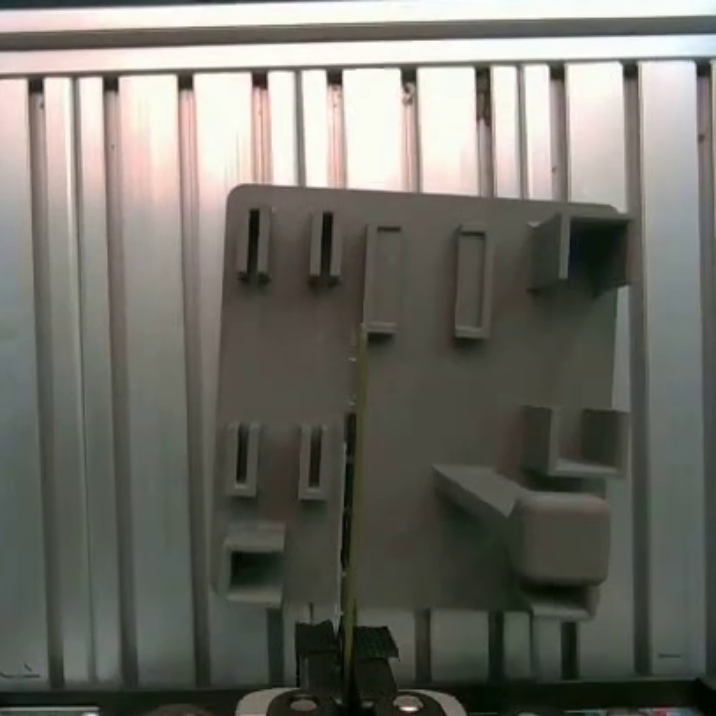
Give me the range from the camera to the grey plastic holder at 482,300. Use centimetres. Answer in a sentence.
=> The photo places the grey plastic holder at 482,300 at a depth of 35.4 cm.
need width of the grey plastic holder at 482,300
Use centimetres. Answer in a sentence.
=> Edge to edge, the grey plastic holder at 482,300 spans 19.8 cm.
